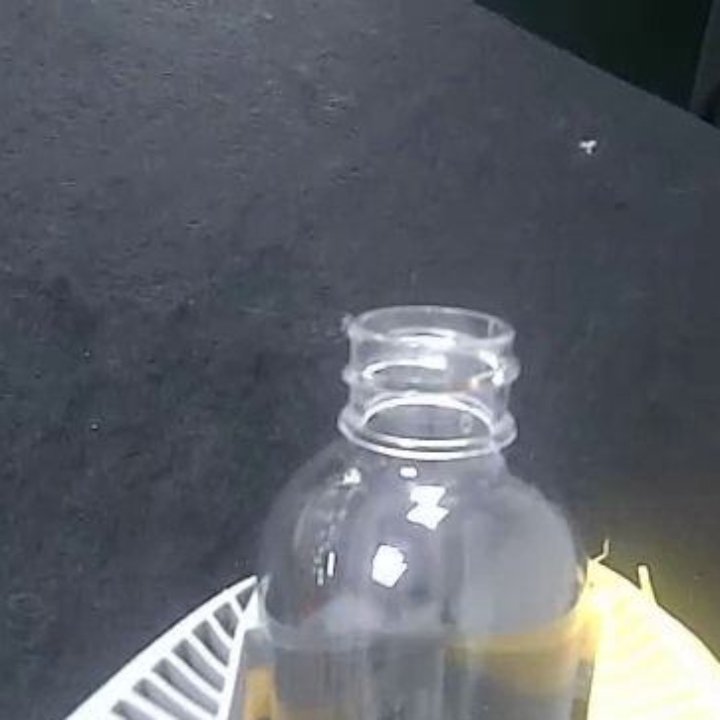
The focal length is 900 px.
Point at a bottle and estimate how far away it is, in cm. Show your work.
Pixel: (461, 633)
Opposite edges: (264, 629), (578, 629)
Size in pixels = 578 - 264 = 314 px
True size ≈ 3.8 cm
Depth = focal length · true size / size in pixels = 900 · 3.8 / 314 = 10.9 cm
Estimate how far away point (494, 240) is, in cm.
35.0
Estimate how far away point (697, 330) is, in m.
0.342
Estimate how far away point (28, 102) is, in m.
0.349
